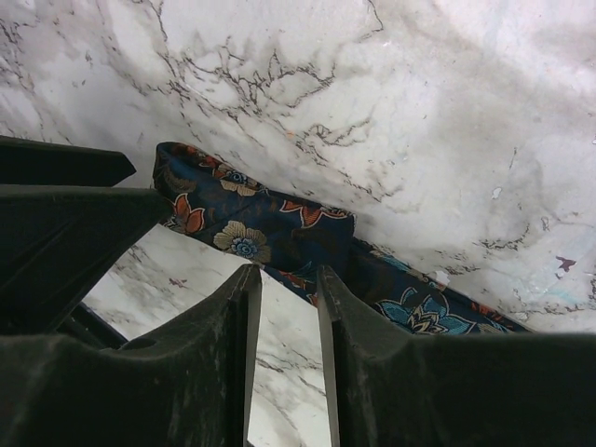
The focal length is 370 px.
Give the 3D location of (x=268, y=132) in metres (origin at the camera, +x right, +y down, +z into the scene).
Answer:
(-0.015, -0.045, 0.174)

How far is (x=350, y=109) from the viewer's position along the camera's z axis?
0.16 meters

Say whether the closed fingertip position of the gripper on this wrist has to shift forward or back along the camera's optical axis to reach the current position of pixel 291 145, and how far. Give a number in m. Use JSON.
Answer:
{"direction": "forward", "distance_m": 0.023}

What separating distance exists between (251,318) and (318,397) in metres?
0.12

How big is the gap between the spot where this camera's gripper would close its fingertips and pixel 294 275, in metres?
0.008

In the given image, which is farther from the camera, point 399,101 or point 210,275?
point 210,275

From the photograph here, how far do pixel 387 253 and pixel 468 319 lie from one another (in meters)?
0.04

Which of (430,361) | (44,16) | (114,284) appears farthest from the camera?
(114,284)

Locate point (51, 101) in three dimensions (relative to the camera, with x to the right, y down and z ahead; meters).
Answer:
(-0.155, -0.078, 0.224)

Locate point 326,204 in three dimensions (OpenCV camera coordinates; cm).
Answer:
(1.2, -1.0, 17.4)

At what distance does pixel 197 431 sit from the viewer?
68 mm

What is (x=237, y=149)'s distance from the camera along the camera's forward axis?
0.18 metres

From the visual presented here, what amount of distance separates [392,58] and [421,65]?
0.01 metres

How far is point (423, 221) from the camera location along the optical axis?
0.16 m

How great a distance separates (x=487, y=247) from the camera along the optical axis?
5.96 inches

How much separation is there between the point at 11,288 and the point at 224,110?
11.5 centimetres

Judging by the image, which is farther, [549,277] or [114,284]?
[114,284]

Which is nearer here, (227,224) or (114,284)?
(227,224)

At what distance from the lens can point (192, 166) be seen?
180 millimetres

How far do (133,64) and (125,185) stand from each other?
69mm

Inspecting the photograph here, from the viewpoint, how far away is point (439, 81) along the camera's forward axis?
141 mm

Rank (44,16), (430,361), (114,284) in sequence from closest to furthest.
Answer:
(430,361), (44,16), (114,284)

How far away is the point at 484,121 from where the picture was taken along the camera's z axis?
0.14 meters

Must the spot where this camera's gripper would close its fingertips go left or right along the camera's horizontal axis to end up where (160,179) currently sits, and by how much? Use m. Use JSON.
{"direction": "left", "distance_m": 0.058}

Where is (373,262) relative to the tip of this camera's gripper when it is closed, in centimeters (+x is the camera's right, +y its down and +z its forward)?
(3.9, -0.3, 1.5)

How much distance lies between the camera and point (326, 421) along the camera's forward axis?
21.3 centimetres

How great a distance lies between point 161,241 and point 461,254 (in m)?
0.17
